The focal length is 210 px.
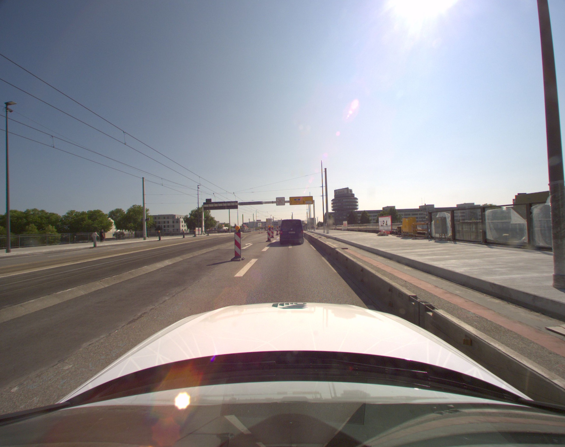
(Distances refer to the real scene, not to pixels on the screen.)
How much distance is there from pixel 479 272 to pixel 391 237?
40.1ft

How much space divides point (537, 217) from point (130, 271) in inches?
585

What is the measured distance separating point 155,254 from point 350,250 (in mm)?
10559

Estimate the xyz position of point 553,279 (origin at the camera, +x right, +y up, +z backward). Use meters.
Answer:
(5.26, -1.12, -4.15)

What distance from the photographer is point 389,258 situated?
9.34 metres

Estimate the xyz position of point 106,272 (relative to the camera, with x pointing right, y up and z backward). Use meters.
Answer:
(-5.39, -1.48, -6.33)

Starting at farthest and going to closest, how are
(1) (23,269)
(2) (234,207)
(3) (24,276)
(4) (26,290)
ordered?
(2) (234,207) → (1) (23,269) → (3) (24,276) → (4) (26,290)

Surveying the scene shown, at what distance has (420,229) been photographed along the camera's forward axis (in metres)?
15.9

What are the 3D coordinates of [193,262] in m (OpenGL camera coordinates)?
(-3.88, -1.64, -8.83)

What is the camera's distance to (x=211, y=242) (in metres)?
17.5

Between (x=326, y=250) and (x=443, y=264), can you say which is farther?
(x=326, y=250)

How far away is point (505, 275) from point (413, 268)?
2.46 metres

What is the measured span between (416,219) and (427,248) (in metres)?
9.10

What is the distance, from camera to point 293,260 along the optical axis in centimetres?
872

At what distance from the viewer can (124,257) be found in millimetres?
9964

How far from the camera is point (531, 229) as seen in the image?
335 inches

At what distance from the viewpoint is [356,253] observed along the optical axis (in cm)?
1117

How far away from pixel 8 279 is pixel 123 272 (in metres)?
2.84

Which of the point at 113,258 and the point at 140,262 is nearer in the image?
the point at 140,262

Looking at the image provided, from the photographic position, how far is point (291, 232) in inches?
613

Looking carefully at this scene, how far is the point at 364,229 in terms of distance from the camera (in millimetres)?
31366

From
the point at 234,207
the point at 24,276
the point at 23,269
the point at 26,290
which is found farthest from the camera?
the point at 234,207

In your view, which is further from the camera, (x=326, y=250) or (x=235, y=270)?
(x=326, y=250)
